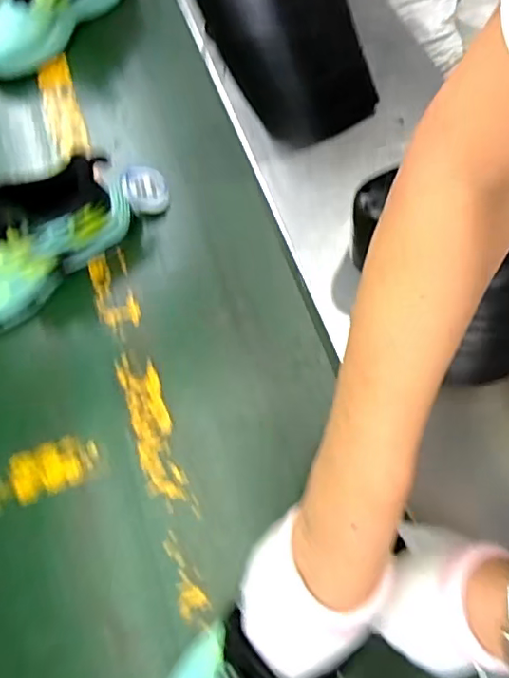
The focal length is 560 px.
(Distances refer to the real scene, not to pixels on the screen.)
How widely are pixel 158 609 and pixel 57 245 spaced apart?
12.55 inches

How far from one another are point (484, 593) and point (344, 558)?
0.089 meters

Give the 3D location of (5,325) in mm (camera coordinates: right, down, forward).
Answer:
(-228, -17, 563)

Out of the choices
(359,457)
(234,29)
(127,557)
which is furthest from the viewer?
(127,557)

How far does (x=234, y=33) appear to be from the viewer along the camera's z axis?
0.463 meters

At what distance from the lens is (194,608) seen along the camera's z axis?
1.555 feet

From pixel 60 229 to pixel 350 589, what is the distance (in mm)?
391

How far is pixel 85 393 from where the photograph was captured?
1.860 ft

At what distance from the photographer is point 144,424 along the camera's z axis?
52.7 cm

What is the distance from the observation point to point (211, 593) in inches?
18.72

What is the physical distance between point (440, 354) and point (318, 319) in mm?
281

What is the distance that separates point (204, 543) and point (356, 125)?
424 mm

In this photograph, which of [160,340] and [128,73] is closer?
[160,340]

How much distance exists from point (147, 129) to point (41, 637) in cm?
47.5

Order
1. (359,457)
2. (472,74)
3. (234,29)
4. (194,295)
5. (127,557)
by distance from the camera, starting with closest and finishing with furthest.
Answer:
1. (472,74)
2. (359,457)
3. (234,29)
4. (127,557)
5. (194,295)

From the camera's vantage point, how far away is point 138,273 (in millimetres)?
579

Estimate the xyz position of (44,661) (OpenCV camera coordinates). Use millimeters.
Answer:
(-152, 237, 480)

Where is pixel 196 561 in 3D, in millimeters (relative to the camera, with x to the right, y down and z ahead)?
(-43, 175, 488)

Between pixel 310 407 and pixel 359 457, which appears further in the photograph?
pixel 310 407

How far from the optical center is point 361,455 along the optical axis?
0.281m

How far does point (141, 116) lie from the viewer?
62.5 cm

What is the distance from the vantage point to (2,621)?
0.499m
